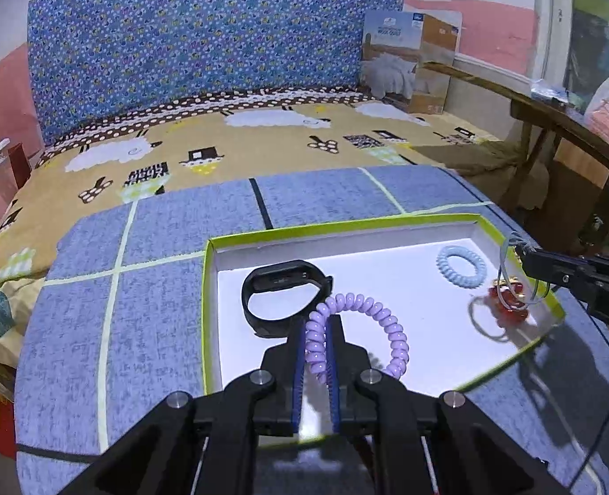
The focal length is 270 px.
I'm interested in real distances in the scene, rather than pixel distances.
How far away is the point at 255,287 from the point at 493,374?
7.70 inches

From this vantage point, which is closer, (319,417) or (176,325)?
(319,417)

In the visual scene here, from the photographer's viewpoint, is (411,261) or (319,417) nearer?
(319,417)

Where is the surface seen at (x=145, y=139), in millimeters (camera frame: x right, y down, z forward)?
(-500, -339, 698)

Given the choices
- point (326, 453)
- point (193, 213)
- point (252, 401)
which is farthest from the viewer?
point (193, 213)

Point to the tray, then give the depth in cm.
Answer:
[340, 227], 22.9 cm

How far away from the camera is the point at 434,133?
0.873 m

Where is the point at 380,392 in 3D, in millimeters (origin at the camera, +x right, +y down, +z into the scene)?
(22, 41, 68)

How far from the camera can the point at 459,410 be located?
0.055 m

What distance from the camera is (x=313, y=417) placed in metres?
0.135

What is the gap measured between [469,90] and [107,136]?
163.1cm

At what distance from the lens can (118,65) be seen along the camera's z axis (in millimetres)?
772

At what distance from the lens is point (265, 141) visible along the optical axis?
0.661m

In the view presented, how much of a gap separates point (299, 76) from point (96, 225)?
1.270 metres

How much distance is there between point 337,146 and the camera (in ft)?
2.130

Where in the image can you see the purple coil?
(375, 320)

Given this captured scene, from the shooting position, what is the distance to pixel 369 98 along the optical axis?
120.7 centimetres

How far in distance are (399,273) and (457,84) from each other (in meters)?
1.414

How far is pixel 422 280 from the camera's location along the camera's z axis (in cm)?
22.1
